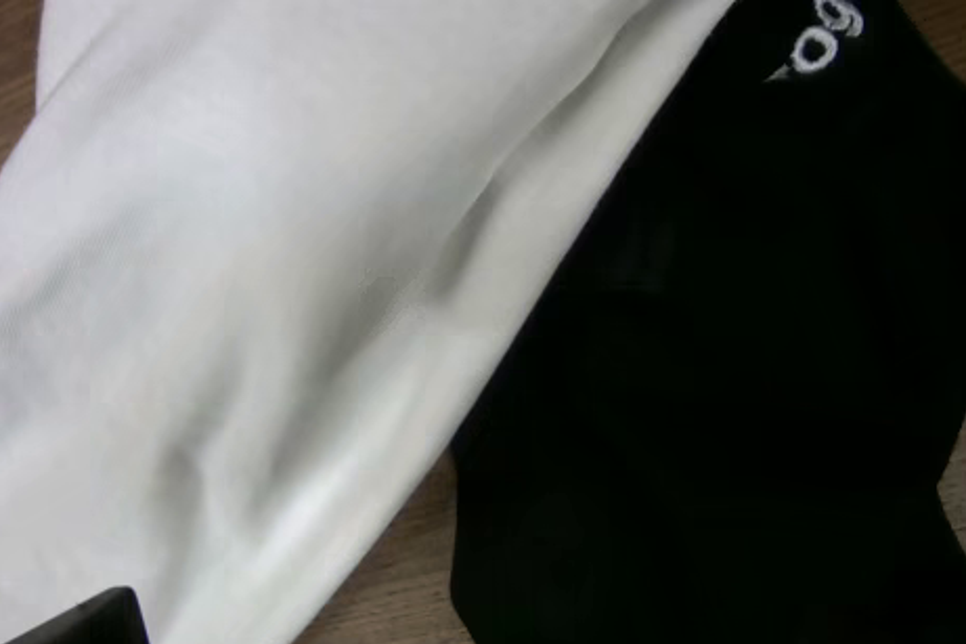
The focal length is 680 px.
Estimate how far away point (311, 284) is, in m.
0.170
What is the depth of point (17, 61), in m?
0.194
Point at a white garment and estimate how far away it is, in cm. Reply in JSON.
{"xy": [309, 170], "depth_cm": 16.6}
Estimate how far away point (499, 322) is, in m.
0.172
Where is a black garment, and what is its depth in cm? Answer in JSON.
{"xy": [709, 433], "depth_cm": 17.0}
